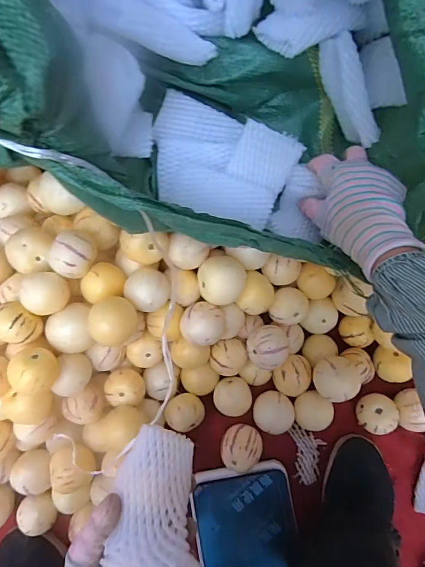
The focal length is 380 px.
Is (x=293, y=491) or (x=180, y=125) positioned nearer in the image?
(x=180, y=125)

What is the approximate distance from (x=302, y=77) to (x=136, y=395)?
426 millimetres

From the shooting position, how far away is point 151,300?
438 millimetres

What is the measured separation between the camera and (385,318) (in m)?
0.318

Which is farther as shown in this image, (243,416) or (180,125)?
(243,416)

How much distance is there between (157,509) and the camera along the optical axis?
297 millimetres

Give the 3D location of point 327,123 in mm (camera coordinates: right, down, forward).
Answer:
(135, -187, 457)

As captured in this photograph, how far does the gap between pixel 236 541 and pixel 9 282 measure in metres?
0.432

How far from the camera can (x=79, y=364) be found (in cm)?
46.8

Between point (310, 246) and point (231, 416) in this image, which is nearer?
point (310, 246)

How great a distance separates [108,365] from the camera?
0.484 m

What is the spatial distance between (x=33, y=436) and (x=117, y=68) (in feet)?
1.437

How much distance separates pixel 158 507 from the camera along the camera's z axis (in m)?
0.298

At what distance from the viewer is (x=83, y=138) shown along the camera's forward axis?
0.285 m

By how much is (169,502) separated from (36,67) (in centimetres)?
31.5

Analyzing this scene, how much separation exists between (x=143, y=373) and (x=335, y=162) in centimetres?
35.9

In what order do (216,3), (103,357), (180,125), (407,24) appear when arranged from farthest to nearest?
(103,357) → (180,125) → (216,3) → (407,24)

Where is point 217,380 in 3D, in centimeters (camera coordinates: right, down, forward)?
(0.6, 13.6, 53.1)

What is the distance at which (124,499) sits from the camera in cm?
30.3

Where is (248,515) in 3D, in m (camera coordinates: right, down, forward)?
(0.046, 0.301, 0.488)

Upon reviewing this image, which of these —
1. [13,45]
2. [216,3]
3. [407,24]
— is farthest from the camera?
[216,3]

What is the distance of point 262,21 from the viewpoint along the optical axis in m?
0.389

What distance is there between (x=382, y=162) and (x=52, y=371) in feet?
1.432
